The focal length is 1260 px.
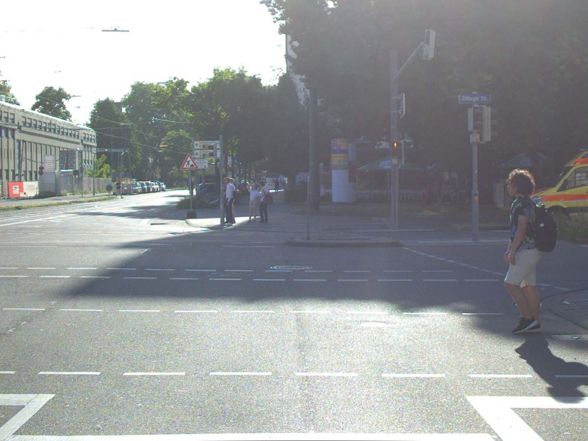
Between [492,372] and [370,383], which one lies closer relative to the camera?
[370,383]

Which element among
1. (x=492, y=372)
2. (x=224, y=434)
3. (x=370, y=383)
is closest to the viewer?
(x=224, y=434)

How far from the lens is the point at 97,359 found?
1141 cm

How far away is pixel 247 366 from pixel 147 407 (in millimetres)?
2074

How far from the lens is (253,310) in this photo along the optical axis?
52.6ft

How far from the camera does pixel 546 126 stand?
155 ft

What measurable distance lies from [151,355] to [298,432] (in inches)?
159

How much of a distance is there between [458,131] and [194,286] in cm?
3372

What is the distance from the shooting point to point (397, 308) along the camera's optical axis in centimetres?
1642

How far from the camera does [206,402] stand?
9168 millimetres

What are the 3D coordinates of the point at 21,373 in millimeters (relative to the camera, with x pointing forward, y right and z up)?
(10625, -2298, -1283)

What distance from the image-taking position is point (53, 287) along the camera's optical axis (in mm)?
19010

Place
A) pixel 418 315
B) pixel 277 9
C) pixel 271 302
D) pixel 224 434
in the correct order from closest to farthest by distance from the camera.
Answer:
pixel 224 434
pixel 418 315
pixel 271 302
pixel 277 9

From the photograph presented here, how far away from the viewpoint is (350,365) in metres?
11.1

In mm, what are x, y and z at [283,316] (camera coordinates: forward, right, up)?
(15255, -129, -1152)

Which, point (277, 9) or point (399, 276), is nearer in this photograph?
point (399, 276)

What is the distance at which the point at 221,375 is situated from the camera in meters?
10.5

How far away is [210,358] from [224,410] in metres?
2.83

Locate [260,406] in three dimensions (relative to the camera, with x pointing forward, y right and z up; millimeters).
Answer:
(8946, -239, -1309)

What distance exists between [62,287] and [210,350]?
24.3ft

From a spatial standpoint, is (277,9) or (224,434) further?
(277,9)

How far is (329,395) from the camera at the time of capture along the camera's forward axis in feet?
31.5

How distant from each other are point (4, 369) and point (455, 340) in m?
4.73
